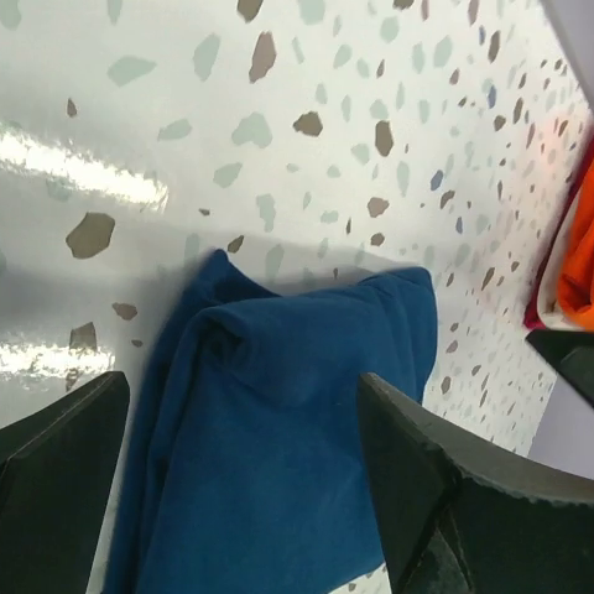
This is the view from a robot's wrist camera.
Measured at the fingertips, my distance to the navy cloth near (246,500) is 8.8 centimeters.
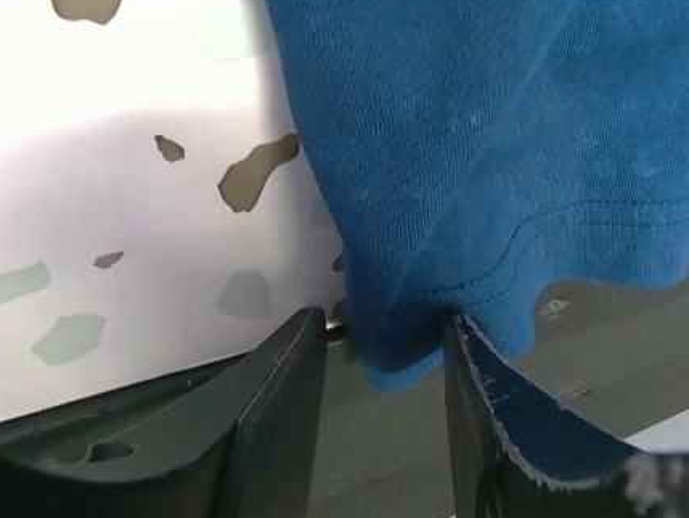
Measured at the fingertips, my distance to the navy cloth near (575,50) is 7.4 centimeters.
